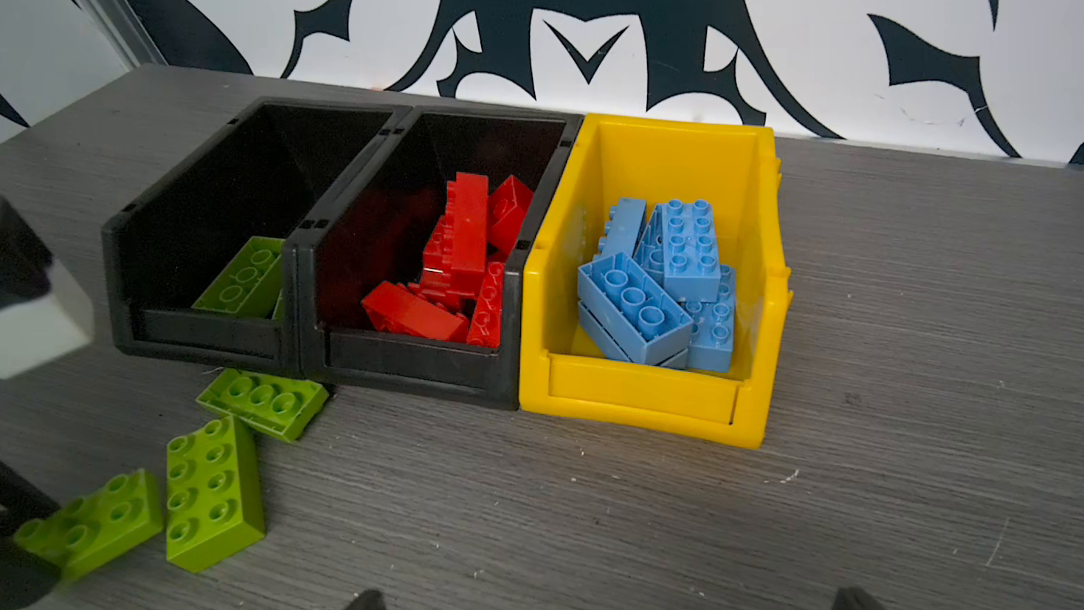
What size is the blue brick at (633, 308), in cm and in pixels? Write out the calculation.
Actual span ≈ 6.9 cm
Edges: (593, 261), (673, 355)
Span in pixels = √((673 - 593)² + (355 - 261)²) = 123 px
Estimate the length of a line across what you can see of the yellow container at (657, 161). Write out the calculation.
Actual span ≈ 12.1 cm
Edges: (532, 250), (792, 294)
Span in pixels = √((792 - 532)² + (294 - 250)²) = 264 px
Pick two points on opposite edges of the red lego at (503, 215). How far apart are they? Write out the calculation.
Actual span ≈ 4.2 cm
Edges: (492, 245), (517, 179)
Span in pixels = √((517 - 492)² + (245 - 179)²) = 71 px
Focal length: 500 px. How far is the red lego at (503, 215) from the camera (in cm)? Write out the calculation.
Depth = focal length × actual span / span in pixels = 500 × 4.2 / 71 = 29.6 cm
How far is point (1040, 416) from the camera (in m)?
0.270
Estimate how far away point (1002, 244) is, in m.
0.358
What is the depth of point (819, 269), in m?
0.347
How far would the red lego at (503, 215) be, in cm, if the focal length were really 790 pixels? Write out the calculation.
Depth = focal length × actual span / span in pixels = 790 × 4.2 / 71 = 46.7 cm
